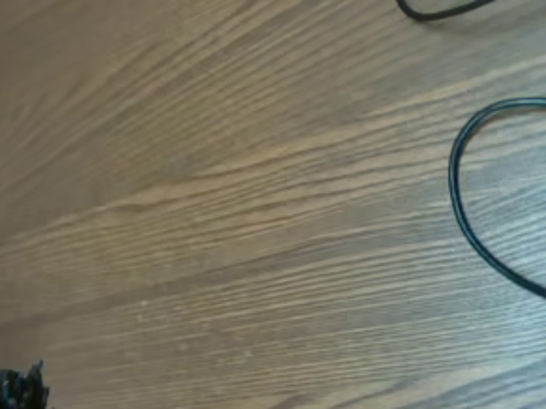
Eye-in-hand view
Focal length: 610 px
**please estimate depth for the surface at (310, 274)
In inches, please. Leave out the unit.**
15.4

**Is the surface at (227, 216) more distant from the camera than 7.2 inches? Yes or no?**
Yes

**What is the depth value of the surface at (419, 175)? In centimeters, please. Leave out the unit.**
35.9

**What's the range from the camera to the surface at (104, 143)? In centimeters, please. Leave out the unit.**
51.4

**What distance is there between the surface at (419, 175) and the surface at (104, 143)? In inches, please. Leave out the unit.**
10.8

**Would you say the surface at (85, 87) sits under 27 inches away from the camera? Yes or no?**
Yes

